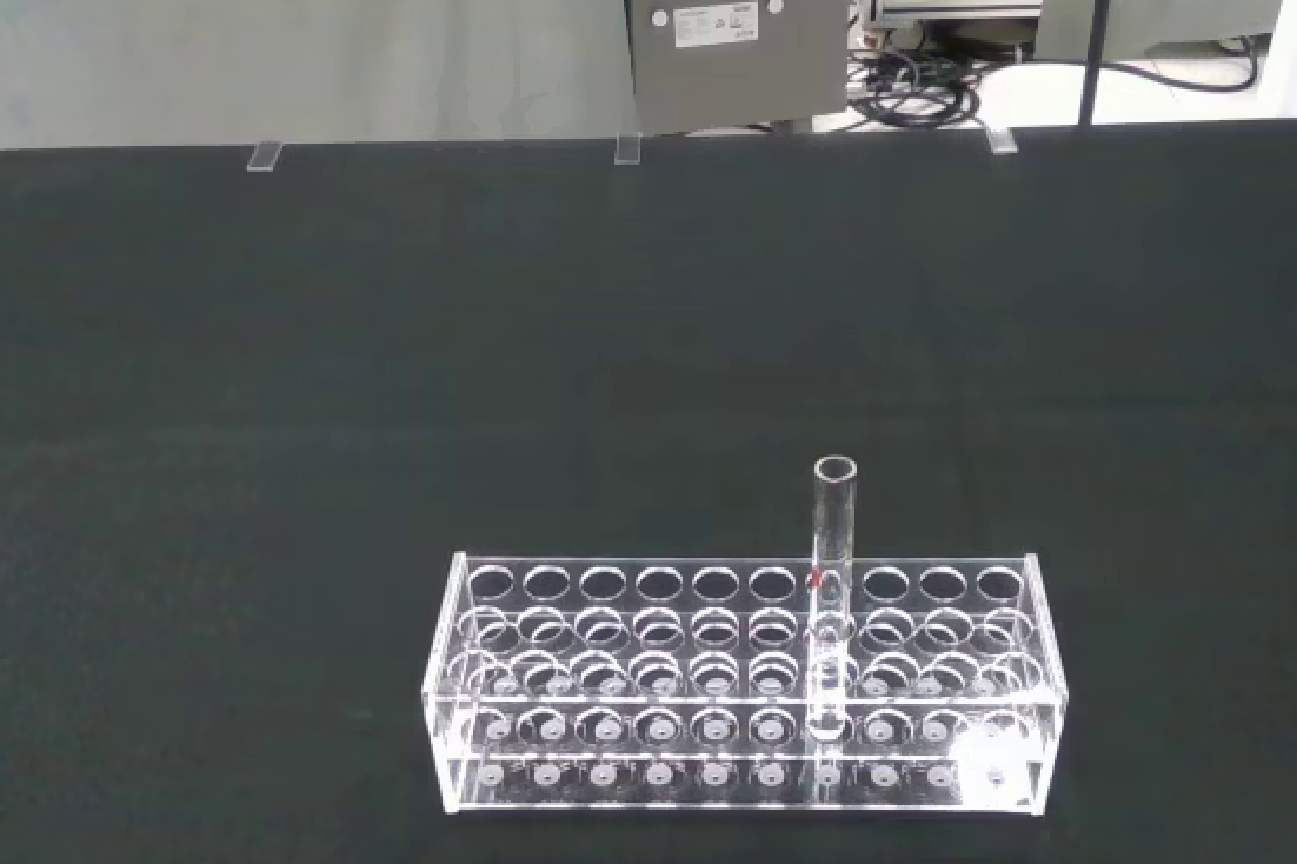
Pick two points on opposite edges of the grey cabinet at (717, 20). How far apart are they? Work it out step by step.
True size ≈ 26.9 cm
Edge pixels: (632, 20), (846, 20)
Size in pixels = 846 − 632 = 214 px
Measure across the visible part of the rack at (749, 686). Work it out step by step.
True size ≈ 24.9 cm
Edge pixels: (434, 634), (1055, 637)
Size in pixels = √((1055 − 434)² + (637 − 634)²) = 621 px
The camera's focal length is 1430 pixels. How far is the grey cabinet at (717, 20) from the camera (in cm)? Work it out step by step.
Depth = focal length × true size / size in pixels = 1430 × 26.9 / 214 = 179.8 cm
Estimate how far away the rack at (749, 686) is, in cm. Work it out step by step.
Depth = focal length × true size / size in pixels = 1430 × 24.9 / 621 = 57.3 cm
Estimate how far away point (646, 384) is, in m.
0.82
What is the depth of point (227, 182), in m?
1.00
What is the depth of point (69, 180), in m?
1.00
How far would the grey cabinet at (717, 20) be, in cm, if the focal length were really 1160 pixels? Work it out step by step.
Depth = focal length × true size / size in pixels = 1160 × 26.9 / 214 = 145.8 cm
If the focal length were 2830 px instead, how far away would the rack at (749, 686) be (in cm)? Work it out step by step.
Depth = focal length × true size / size in pixels = 2830 × 24.9 / 621 = 113.5 cm
